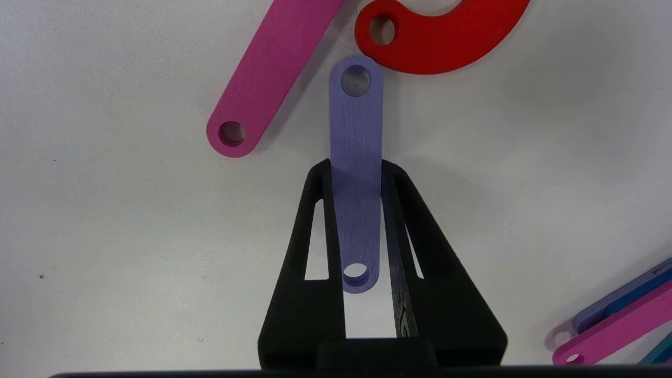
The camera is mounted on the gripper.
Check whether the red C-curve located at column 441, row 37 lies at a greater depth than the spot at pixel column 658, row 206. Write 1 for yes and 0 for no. 0
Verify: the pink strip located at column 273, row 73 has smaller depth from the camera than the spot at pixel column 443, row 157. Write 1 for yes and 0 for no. 1
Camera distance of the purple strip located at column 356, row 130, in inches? Roughly 4.3 inches.
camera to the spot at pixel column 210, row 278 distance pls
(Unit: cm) Looks like 14.5 centimeters.
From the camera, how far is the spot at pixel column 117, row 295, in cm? Maybe 14.4 centimeters.
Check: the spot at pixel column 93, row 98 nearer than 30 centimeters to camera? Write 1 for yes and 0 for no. 1
